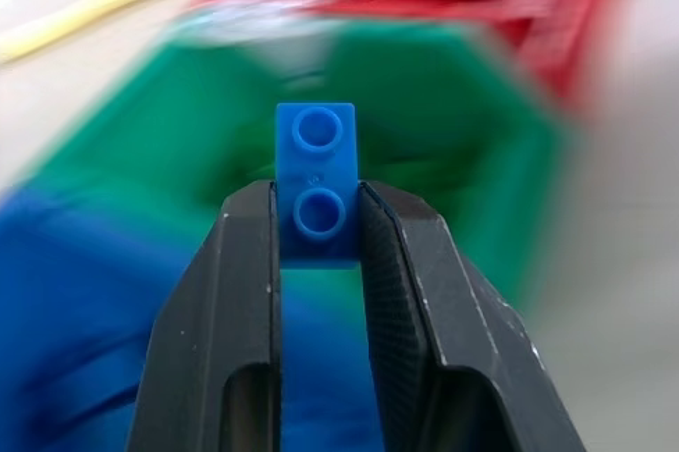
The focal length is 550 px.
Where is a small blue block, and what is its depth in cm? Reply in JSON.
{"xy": [317, 181], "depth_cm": 9.6}
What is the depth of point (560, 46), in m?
0.260
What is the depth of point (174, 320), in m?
0.064
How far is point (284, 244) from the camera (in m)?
0.094
